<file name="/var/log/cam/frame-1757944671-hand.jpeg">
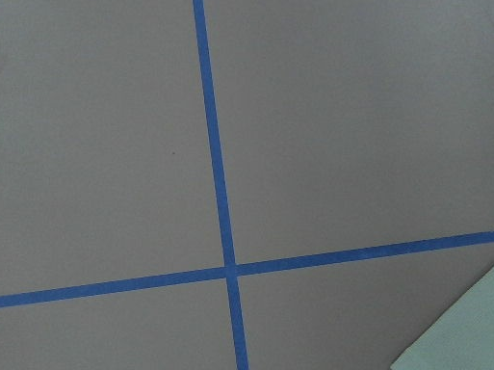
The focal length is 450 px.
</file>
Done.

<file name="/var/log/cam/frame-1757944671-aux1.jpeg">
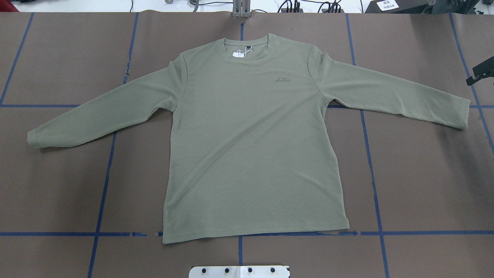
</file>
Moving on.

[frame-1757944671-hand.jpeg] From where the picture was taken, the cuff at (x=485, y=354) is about 15.1 inches away.
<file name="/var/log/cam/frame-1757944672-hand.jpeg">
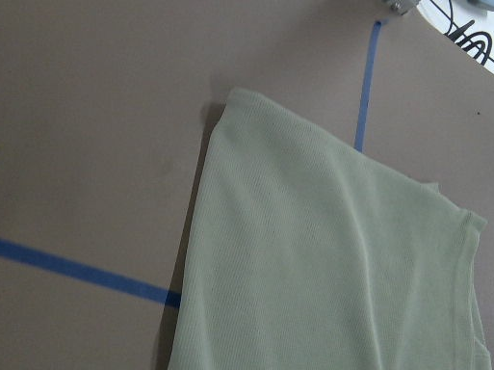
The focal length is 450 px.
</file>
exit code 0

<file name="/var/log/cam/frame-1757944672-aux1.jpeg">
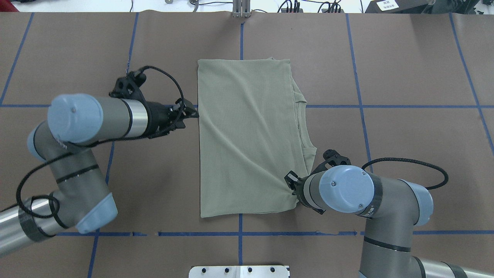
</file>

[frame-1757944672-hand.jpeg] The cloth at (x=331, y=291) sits 14.6 inches from the camera.
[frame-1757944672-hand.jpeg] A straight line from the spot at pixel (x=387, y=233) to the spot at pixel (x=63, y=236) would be 11.4 inches long.
